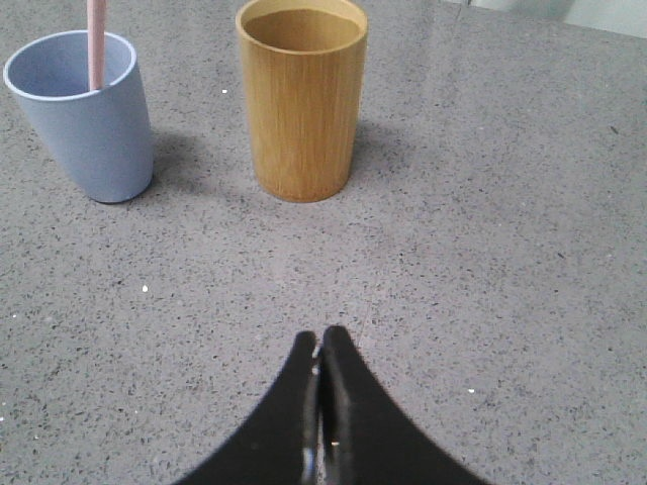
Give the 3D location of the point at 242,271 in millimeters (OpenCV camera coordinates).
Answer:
(-55, 28, 347)

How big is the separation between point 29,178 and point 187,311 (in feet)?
0.602

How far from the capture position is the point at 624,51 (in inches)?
21.79

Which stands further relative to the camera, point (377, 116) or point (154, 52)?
point (154, 52)

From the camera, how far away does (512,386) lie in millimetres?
302

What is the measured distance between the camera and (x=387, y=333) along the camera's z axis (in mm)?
321

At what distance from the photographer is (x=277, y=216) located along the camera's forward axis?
14.96 inches

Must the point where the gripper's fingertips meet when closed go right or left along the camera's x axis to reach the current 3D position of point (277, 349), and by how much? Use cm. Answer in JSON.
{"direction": "left", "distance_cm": 3.0}

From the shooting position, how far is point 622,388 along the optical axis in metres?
0.305

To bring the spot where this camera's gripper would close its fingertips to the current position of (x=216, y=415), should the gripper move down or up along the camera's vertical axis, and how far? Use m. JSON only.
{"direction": "down", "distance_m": 0.074}

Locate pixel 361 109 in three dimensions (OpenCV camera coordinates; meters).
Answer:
(0.039, -0.114, 0.468)

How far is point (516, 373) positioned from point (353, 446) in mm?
271

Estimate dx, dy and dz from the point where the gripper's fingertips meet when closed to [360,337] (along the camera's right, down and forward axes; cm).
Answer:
(2.3, 3.7, 20.3)

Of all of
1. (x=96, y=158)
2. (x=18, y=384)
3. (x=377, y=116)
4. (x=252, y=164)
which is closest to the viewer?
(x=18, y=384)

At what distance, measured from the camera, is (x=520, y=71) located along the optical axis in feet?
1.702

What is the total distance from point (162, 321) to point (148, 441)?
73mm

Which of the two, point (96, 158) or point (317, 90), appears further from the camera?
point (96, 158)

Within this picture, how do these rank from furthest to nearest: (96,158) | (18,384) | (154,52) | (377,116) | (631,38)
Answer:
(631,38), (154,52), (377,116), (96,158), (18,384)

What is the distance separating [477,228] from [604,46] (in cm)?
33.1

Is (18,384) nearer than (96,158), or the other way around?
(18,384)

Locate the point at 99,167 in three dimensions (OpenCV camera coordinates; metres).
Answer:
(-0.151, -0.043, 0.342)

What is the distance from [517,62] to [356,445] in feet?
1.784

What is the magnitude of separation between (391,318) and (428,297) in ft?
0.104

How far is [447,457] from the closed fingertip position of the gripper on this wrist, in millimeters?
51

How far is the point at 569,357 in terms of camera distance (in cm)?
31.7

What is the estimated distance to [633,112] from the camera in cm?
48.3

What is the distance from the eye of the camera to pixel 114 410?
0.934ft
